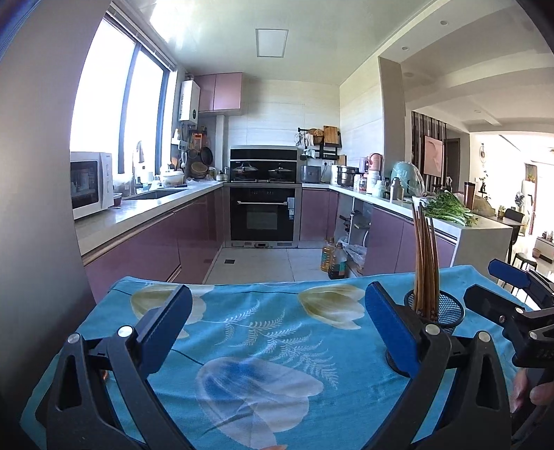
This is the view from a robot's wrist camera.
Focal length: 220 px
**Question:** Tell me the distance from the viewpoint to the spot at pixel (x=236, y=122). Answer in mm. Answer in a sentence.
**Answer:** The estimated depth of the spot at pixel (x=236, y=122) from the camera is 2665 millimetres.

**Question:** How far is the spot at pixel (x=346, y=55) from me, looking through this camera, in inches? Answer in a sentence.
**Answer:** From the lens, the spot at pixel (x=346, y=55) is about 65.0 inches away.

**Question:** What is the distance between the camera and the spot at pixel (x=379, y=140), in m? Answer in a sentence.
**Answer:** The depth of the spot at pixel (x=379, y=140) is 1.743 metres.

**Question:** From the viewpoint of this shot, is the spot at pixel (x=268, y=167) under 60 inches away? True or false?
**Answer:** False

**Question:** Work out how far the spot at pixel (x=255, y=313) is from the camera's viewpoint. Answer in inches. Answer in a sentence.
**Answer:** Looking through the camera, the spot at pixel (x=255, y=313) is about 12.8 inches away.

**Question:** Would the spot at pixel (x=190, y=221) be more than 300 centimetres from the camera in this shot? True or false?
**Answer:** False

